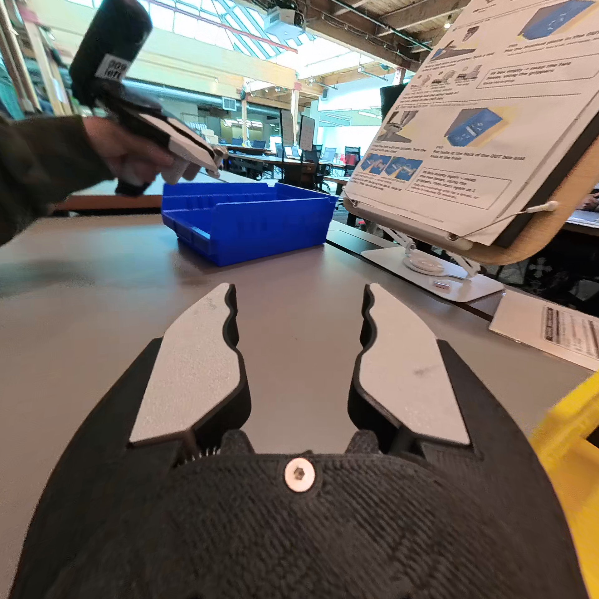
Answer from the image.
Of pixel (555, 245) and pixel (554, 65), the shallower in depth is pixel (554, 65).
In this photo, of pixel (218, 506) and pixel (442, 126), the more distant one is pixel (442, 126).
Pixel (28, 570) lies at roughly 4 centimeters from the camera.
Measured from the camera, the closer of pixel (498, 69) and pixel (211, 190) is pixel (498, 69).
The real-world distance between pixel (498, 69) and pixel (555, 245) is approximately 133 centimeters.
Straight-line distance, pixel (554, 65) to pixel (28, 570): 53 centimeters.
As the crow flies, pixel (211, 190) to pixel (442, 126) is 44 centimeters.
